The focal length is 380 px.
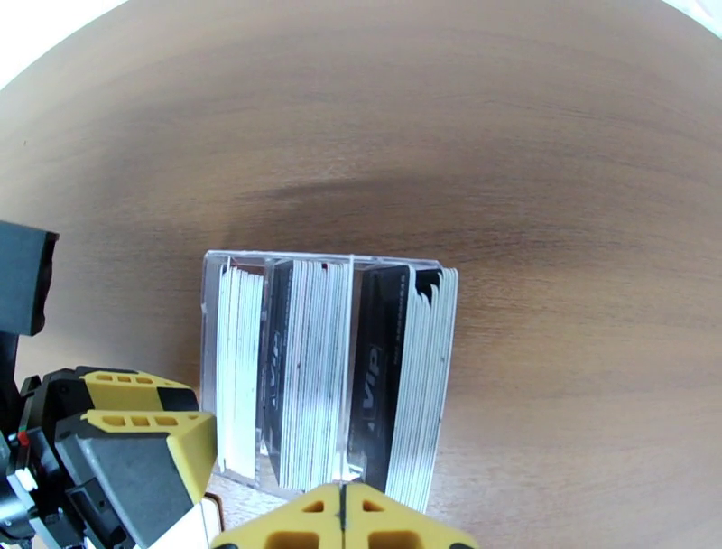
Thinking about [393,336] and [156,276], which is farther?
[156,276]

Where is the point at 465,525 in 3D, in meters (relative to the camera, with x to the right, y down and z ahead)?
(0.066, 0.135, 0.190)

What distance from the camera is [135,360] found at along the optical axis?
219 millimetres

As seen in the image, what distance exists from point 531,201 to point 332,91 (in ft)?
0.421

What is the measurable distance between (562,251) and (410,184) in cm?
9.0

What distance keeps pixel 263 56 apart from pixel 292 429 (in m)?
0.220

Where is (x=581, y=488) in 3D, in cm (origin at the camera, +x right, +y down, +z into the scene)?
(14.0, 11.7, 17.9)

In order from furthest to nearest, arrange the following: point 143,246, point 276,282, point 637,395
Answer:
point 143,246 > point 637,395 > point 276,282

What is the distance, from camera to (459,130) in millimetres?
188

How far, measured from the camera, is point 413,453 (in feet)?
0.383

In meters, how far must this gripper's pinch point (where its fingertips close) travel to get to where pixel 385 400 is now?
0.035

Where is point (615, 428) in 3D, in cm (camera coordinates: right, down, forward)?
(15.6, 7.8, 17.6)

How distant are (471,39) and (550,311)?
6.75 inches

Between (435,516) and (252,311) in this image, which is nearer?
(252,311)

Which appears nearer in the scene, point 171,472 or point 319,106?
point 171,472

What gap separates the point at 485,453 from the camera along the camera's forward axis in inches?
7.41

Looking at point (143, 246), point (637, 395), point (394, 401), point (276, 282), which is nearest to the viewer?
point (394, 401)

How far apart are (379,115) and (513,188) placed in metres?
0.084

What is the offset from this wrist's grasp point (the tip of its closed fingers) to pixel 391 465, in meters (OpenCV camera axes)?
(0.010, 0.006, 0.026)

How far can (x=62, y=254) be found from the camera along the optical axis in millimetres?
230

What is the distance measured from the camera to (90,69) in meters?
0.229

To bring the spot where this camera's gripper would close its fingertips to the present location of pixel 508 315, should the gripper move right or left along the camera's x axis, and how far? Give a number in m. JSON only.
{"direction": "right", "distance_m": 0.077}

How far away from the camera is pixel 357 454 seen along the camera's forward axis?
0.126 m

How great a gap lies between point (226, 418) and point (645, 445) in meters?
0.246

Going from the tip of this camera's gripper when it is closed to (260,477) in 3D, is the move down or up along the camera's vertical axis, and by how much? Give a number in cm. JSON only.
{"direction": "down", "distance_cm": 2.4}

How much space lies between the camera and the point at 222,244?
0.681 feet

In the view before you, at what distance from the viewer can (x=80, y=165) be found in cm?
22.7
